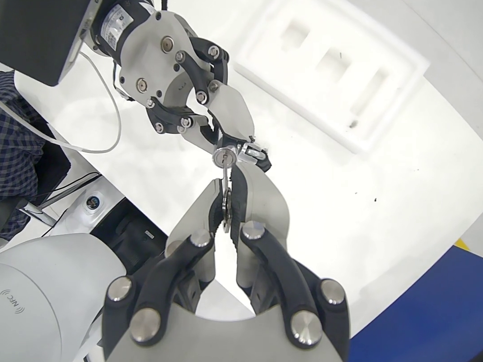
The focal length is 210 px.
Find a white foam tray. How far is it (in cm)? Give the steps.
Pixel: (313, 50)
Edges: (294, 110), (363, 12)
Size in the image = sqrt((363 - 294)^2 + (110 - 12)^2) = 120 px
Actual size: about 21.8 cm
Distance = focal length * actual size / size in the image = 210 * 21.8 / 120 = 38.1 cm
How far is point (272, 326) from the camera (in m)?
0.058
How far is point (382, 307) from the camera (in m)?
0.447
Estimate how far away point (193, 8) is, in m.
0.421
